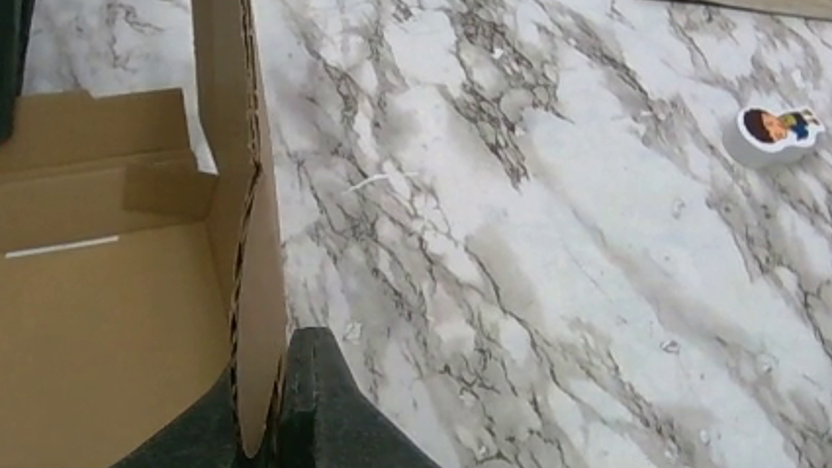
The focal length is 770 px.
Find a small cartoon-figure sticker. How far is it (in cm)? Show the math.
Position in the image: (766, 138)
Edges: (725, 137), (819, 137)
Apparent size = 819 − 725 = 94 px
Real size ≈ 4.8 cm
Distance = focal length × real size ÷ apparent size = 770 × 4.8 ÷ 94 = 39.3 cm
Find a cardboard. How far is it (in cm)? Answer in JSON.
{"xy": [57, 288], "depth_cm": 32.1}
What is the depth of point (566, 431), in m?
0.32
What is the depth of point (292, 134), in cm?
38.8
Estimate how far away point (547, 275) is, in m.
0.36
